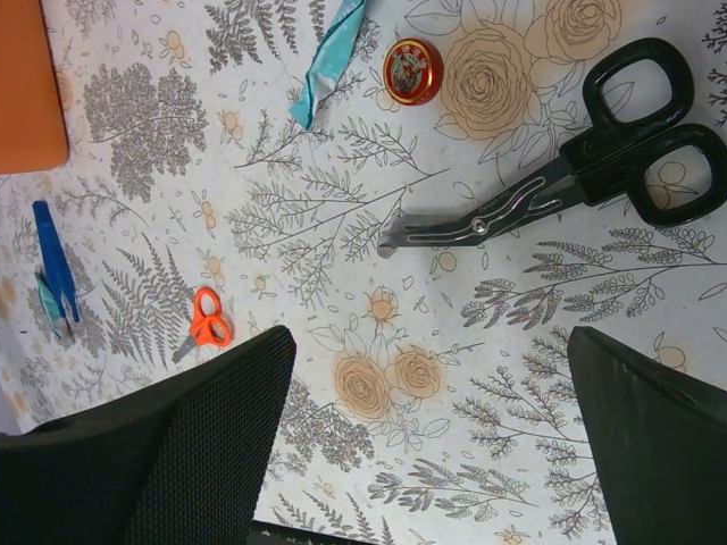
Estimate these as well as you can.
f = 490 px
Query: Is the black scissors at (598, 169) left or right of the robot hand?
a: left
b: right
Result: b: right
Query: how far to the small red balm tin at (414, 61) from the fingertips
a: 115 millimetres
b: 55 millimetres
c: 240 millimetres
Result: a: 115 millimetres
Query: What is the projected distance from the fingertips to the black scissors at (598, 169) along the approach direction?
a: 223 millimetres
b: 115 millimetres
c: 59 millimetres
Result: c: 59 millimetres
